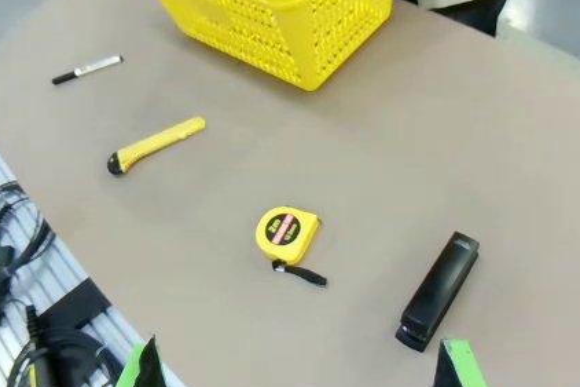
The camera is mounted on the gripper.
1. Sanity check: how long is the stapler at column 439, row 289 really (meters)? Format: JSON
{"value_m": 0.119}
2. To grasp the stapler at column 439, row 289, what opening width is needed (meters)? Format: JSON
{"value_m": 0.034}
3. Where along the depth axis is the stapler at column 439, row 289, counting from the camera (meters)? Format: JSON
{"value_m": 0.443}
